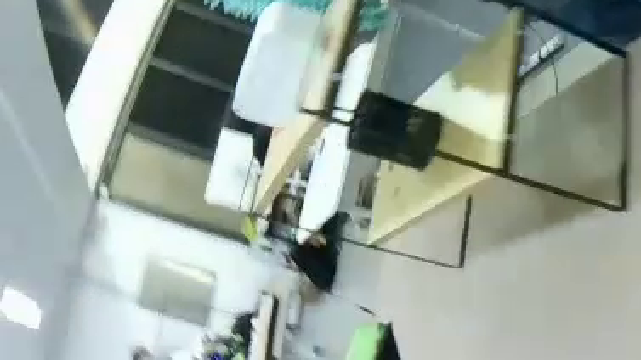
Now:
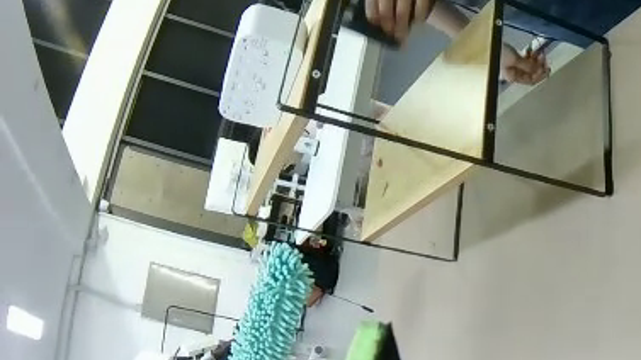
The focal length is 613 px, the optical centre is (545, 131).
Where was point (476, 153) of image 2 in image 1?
[495, 163]
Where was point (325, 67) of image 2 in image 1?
[344, 68]
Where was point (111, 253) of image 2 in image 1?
[109, 241]
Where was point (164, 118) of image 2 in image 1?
[167, 107]
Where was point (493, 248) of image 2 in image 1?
[502, 257]
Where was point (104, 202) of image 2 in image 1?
[104, 190]
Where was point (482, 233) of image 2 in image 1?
[490, 241]
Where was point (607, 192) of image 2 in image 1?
[621, 207]
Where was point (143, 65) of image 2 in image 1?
[150, 54]
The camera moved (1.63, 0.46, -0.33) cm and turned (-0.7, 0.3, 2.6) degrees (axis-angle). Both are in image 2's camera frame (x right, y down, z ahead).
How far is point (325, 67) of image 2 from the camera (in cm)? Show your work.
Same point in image 1: (344, 68)
Lens distortion: too large to triangulate
Estimated depth ≈ 53.4 cm
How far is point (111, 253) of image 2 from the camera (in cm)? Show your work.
Same point in image 1: (109, 241)
Lens distortion: too large to triangulate
Estimated depth ≈ 459.7 cm
